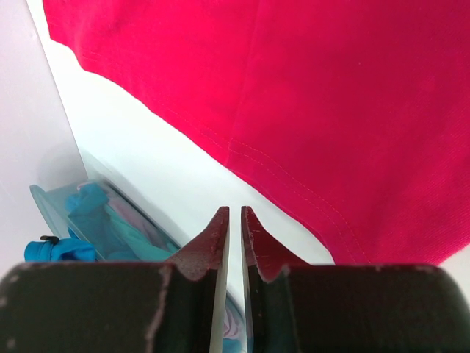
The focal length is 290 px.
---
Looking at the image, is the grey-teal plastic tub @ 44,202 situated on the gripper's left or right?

Left, judging by the image.

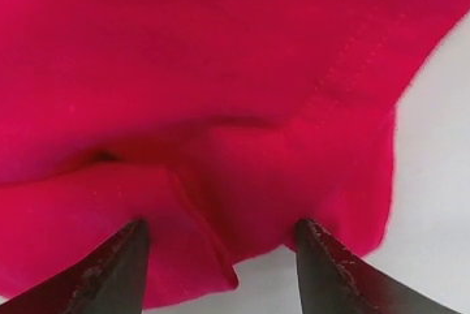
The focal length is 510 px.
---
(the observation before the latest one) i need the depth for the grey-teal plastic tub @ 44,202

It's about 391 mm away.

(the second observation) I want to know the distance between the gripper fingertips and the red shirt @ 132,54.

60 mm from the fingertips.

